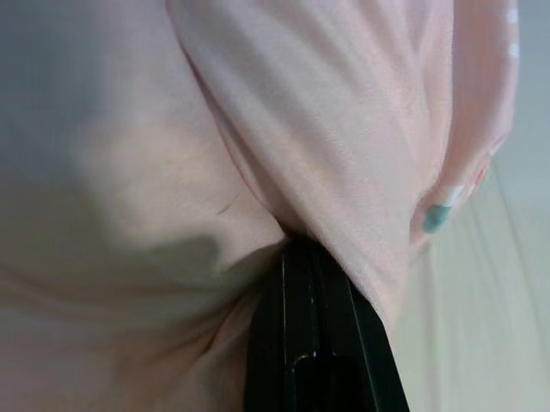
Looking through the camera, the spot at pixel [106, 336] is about 9.0 cm away.
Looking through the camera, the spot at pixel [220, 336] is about 8.5 cm away.
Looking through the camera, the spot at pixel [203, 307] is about 8.9 cm away.
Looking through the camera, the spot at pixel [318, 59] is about 7.8 cm away.
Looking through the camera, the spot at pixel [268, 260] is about 8.7 cm away.
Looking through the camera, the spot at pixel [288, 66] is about 7.4 cm away.
